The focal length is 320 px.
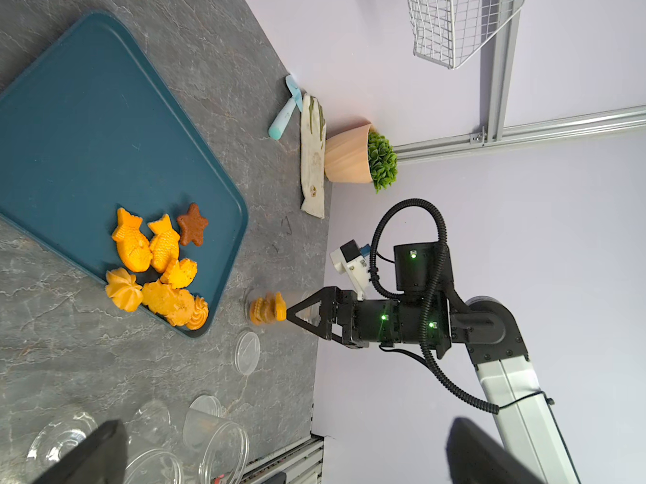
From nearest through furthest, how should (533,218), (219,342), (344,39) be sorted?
1. (219,342)
2. (344,39)
3. (533,218)

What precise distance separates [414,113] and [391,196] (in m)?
0.202

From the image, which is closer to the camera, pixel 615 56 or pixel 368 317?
pixel 368 317

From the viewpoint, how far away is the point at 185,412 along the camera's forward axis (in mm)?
386

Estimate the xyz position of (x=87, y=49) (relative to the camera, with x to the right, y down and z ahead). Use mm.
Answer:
(-223, -171, 283)

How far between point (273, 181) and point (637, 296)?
28.59 inches

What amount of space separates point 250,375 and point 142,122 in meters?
0.390

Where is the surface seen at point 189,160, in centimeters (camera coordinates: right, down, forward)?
(-17.4, -9.9, 40.2)

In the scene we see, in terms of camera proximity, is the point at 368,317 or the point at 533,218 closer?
the point at 368,317

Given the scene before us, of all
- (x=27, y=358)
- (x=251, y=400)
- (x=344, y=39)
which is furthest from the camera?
(x=344, y=39)

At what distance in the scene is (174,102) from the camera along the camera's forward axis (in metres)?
0.371

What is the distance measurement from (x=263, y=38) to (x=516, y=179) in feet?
2.094

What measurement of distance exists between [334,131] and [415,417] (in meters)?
0.686

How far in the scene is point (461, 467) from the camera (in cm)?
9.1

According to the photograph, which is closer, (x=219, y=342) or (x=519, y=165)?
(x=219, y=342)

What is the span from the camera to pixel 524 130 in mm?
823

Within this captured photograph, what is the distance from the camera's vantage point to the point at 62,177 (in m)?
0.258

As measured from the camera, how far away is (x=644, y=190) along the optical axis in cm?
74.9

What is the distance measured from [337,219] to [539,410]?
0.612 metres

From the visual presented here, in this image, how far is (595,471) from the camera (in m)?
0.660

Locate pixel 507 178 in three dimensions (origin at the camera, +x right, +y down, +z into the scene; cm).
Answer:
(42.5, -13.8, 83.8)

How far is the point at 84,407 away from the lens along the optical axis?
10.63 inches

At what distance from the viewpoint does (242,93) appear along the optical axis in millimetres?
521
